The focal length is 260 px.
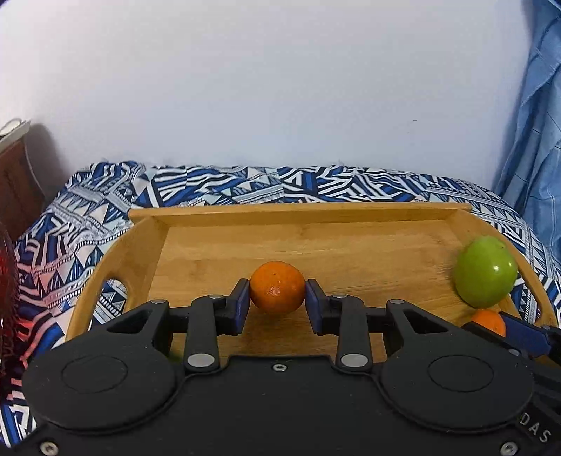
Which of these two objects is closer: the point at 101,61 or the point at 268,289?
the point at 268,289

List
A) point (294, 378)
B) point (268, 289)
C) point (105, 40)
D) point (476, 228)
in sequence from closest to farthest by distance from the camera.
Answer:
point (294, 378) < point (268, 289) < point (476, 228) < point (105, 40)

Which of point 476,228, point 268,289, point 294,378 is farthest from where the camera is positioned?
point 476,228

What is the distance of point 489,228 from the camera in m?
0.202

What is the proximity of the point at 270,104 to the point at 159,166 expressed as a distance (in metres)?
0.191

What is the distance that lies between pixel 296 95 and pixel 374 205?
0.669 ft

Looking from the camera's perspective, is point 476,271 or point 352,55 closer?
point 476,271

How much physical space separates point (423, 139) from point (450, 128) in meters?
0.062

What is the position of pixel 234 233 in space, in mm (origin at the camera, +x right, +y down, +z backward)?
(-39, 11, -229)

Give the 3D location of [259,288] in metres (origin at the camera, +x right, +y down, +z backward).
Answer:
(-0.011, 0.036, -0.140)

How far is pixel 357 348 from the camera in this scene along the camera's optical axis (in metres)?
0.065

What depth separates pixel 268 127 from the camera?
1.220ft

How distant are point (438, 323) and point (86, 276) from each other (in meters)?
0.259

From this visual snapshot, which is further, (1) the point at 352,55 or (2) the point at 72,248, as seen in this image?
(1) the point at 352,55

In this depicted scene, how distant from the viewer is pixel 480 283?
0.483 feet

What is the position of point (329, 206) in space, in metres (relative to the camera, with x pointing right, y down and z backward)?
(0.047, -0.014, -0.238)

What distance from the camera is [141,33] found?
25.9 cm

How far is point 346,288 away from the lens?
0.185 m

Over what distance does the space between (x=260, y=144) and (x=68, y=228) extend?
11.96 inches

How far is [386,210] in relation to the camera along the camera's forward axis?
0.787ft

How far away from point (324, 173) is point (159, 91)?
0.276 m

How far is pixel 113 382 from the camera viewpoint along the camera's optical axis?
0.044 meters

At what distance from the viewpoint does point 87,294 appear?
0.135m
